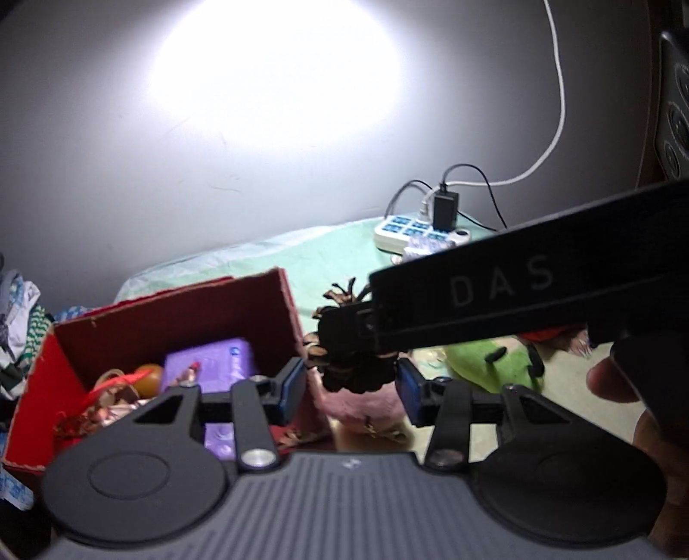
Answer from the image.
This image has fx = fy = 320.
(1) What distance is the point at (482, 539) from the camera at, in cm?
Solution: Around 3.6 cm.
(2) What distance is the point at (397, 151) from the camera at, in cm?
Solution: Around 59.8 cm.
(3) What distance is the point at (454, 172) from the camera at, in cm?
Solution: Around 65.5 cm.
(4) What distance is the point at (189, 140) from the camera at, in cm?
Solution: Around 46.9 cm.
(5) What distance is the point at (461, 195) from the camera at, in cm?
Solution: Around 69.5 cm.
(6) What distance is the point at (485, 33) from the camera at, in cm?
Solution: Around 48.9 cm.
